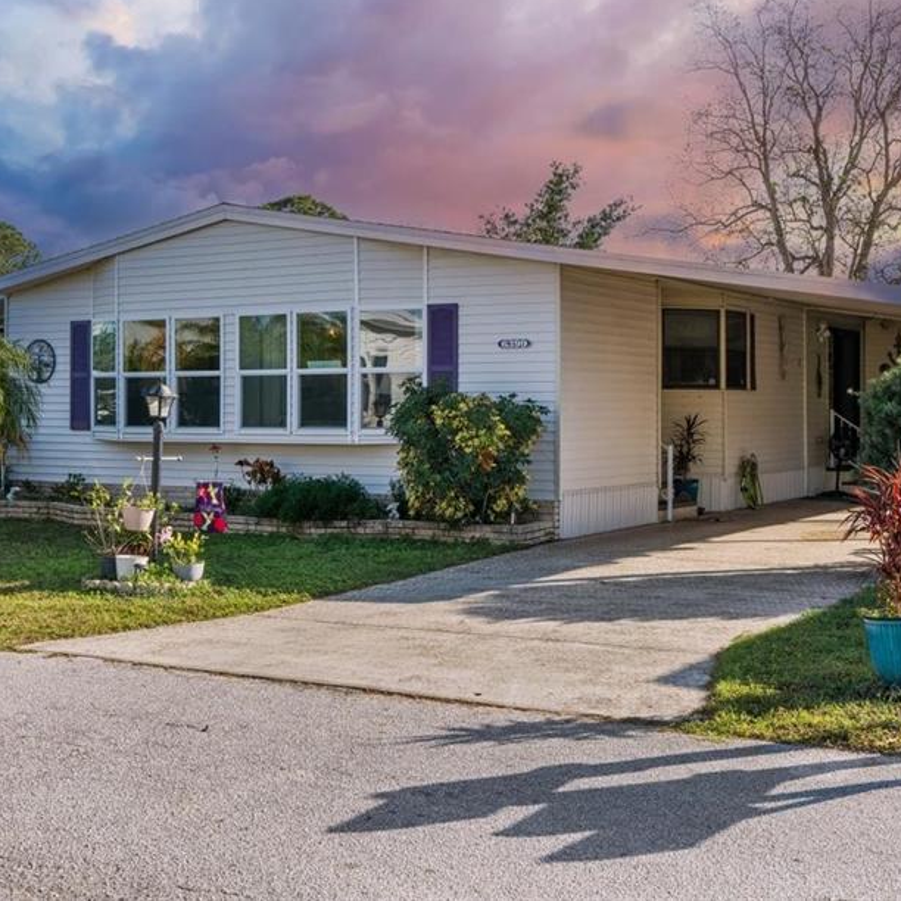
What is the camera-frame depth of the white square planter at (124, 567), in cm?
1014.1
